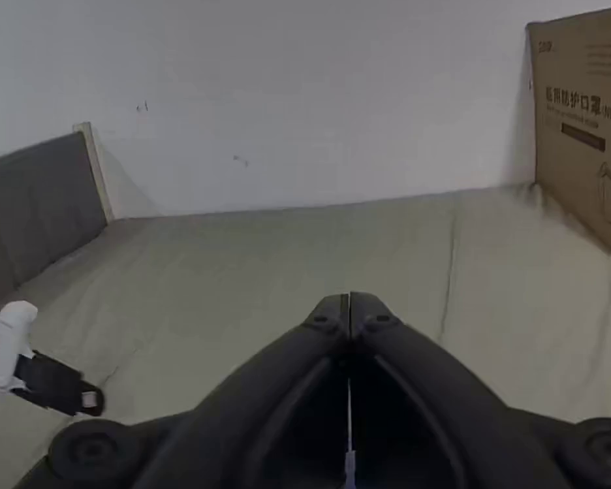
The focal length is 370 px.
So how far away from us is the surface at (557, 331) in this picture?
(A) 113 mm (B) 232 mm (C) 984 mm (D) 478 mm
(D)
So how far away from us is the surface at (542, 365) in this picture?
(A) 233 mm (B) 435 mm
(B)
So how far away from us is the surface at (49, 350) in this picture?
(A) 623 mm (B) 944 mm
(A)
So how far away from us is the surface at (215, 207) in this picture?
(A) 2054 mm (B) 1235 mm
(B)
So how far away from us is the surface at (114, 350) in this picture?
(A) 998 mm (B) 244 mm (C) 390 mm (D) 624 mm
(D)
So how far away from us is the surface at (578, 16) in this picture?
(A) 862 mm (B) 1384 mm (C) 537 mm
(C)
